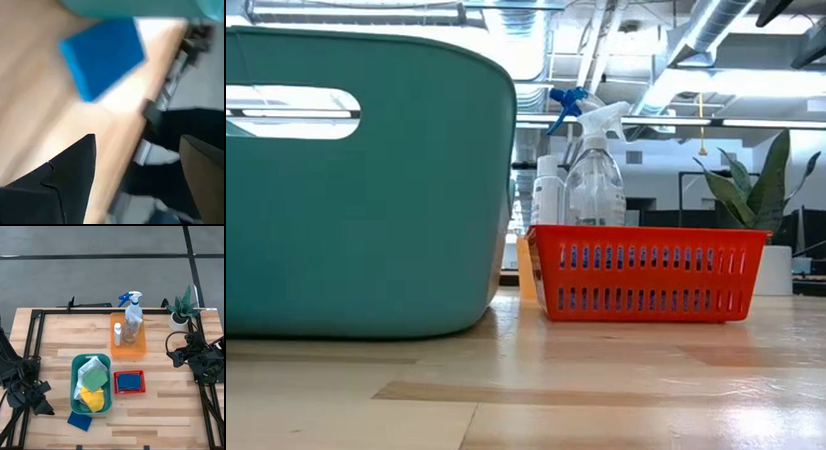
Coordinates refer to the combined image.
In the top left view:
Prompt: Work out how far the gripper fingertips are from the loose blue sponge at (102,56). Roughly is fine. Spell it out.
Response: Fourteen centimetres

